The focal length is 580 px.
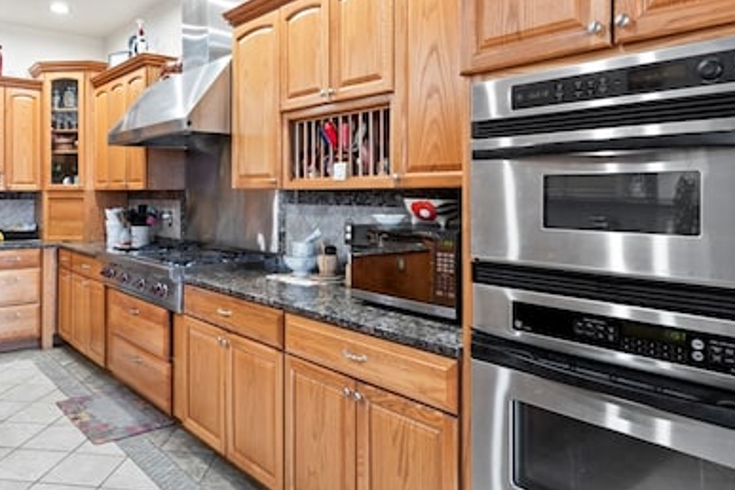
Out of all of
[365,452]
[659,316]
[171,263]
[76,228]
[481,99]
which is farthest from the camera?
[76,228]

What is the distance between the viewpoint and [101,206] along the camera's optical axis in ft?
16.1

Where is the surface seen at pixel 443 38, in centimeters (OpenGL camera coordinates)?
(27, 75, -208)

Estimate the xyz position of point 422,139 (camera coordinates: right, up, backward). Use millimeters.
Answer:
(199, 401, -2174)

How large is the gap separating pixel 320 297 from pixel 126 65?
2954 millimetres

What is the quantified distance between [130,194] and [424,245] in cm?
387

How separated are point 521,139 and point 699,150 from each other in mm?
399

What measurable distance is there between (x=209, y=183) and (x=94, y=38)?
2793 millimetres

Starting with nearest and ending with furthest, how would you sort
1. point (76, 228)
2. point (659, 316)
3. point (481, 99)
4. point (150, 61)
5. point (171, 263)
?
point (659, 316), point (481, 99), point (171, 263), point (150, 61), point (76, 228)

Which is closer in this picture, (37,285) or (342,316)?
(342,316)

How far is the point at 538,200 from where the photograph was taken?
1494 mm

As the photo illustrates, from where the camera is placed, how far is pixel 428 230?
6.46 feet

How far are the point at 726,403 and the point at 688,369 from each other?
0.27 ft

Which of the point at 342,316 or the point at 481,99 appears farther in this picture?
the point at 342,316

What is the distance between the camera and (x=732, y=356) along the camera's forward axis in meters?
1.23

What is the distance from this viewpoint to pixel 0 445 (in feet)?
9.78

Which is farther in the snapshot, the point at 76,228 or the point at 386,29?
the point at 76,228

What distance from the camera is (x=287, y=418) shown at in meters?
2.31

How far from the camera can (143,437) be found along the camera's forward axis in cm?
314

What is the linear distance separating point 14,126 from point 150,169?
172cm

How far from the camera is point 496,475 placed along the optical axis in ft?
5.33

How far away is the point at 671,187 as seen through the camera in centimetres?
129

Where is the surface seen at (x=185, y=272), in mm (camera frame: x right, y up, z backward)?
(-984, -144, -3016)
